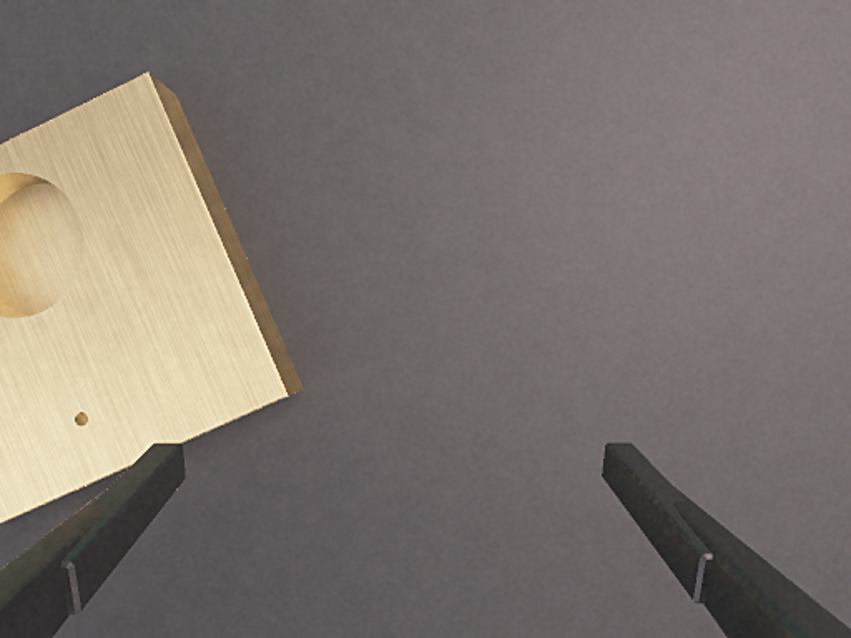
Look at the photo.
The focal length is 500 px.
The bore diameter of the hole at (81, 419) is 5 mm.
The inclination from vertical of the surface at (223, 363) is 90 deg.
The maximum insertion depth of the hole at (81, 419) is 5 mm.
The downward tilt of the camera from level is 86 deg.
